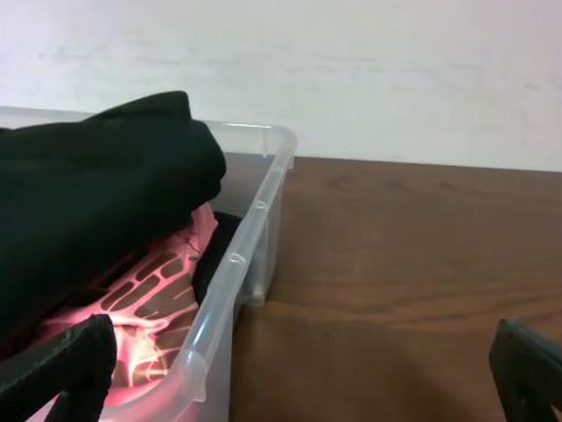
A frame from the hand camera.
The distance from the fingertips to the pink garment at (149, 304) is 0.147 m.
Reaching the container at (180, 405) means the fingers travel 0.042 m left, 0.045 m down and 0.019 m forward.
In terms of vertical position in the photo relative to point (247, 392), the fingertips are further up.
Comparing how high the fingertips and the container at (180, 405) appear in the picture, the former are higher.
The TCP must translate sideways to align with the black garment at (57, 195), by 0.134 m left.
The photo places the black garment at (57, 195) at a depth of 0.205 m.
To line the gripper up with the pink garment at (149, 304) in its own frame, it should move 0.087 m left and 0.065 m down.
